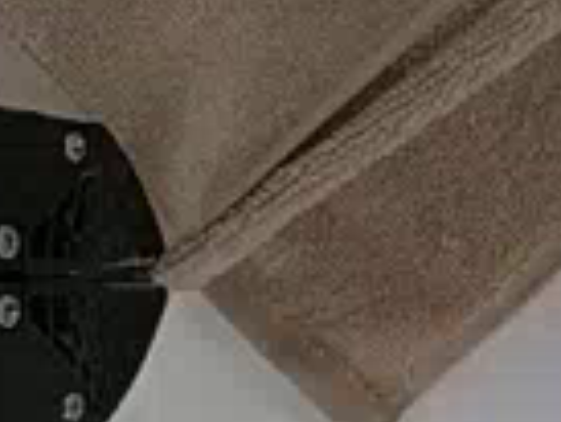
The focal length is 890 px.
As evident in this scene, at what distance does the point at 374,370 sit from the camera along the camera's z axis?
263 millimetres

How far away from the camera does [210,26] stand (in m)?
0.245

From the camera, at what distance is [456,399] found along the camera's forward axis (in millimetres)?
264

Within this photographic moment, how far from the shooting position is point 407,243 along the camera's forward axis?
0.849 feet

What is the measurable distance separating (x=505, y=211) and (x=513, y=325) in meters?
0.035

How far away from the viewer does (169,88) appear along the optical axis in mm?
243

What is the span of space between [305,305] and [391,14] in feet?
0.283

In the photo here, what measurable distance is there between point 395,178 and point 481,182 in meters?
0.025

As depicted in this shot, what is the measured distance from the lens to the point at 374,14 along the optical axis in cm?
23.7

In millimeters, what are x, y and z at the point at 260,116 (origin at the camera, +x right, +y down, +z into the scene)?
(-4, -24, 235)

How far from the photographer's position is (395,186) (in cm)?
25.7

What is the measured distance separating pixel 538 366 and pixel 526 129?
0.072 meters

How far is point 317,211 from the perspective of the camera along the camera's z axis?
258 mm

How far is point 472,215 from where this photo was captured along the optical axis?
257 millimetres

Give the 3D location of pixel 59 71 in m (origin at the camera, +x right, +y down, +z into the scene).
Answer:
(-0.056, -0.036, 0.252)

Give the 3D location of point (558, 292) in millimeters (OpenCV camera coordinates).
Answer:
(85, 25, 260)
